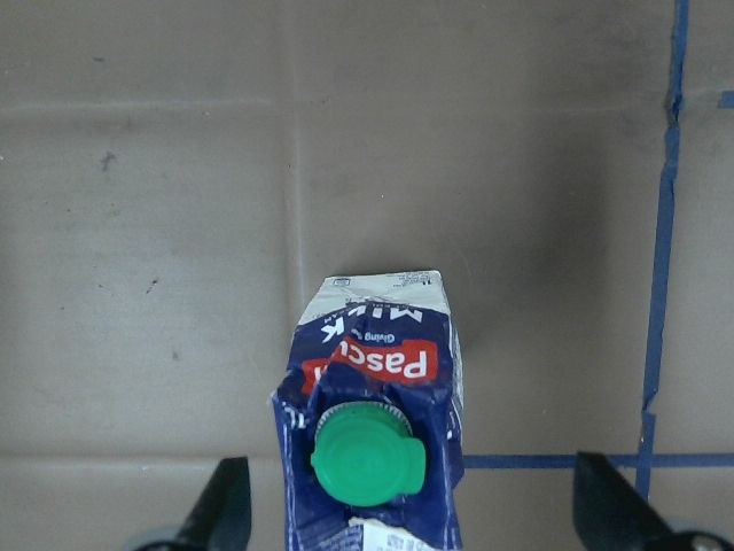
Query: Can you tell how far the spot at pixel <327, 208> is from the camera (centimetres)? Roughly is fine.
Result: Roughly 34 cm from the viewpoint.
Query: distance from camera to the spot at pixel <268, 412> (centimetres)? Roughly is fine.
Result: That's 37 cm.
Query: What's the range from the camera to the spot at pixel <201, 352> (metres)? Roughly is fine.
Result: It's 0.36 m away.
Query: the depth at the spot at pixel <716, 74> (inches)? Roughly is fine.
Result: Somewhere near 13 in.
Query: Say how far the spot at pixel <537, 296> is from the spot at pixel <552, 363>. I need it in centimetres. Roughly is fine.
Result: Straight line: 5 cm.
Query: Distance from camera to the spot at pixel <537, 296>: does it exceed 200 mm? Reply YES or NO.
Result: YES.
